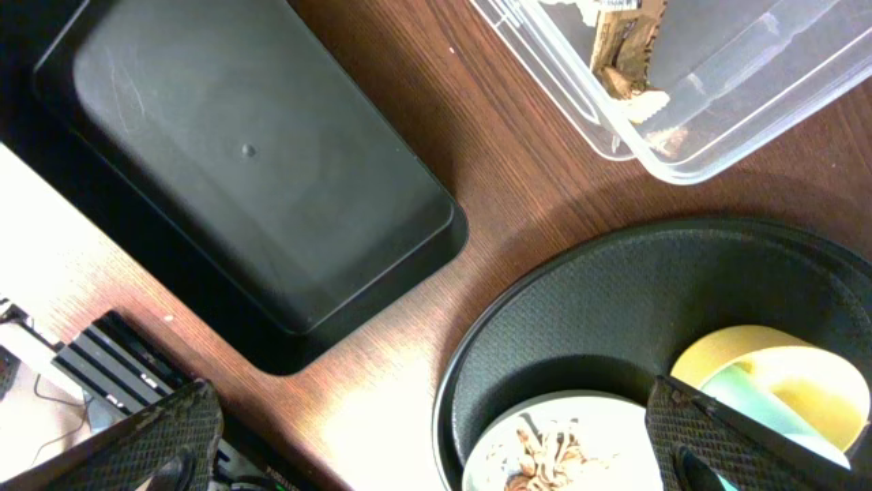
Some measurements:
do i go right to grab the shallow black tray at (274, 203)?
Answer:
Nope.
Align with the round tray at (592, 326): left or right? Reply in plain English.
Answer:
I'd say right.
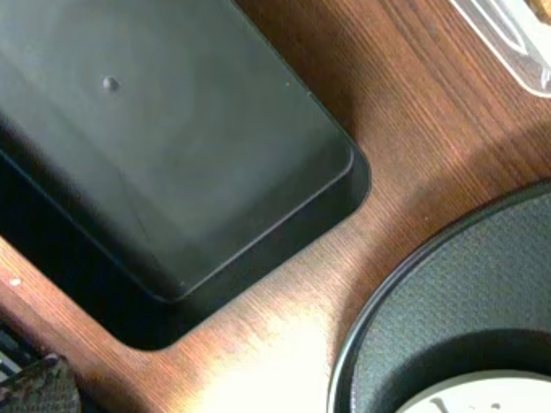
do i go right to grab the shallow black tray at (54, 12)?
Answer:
Nope.
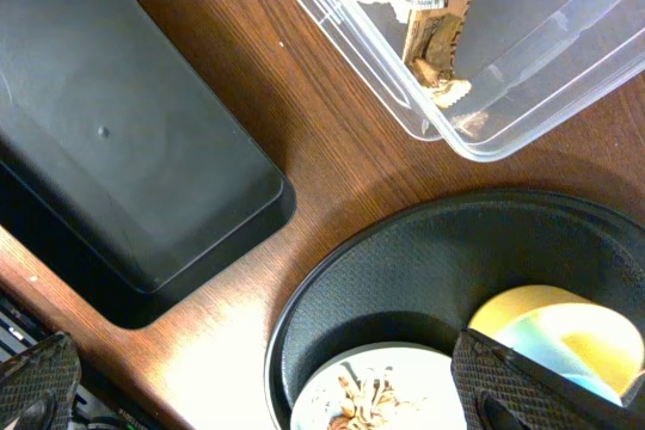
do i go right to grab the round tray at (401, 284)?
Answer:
Yep.
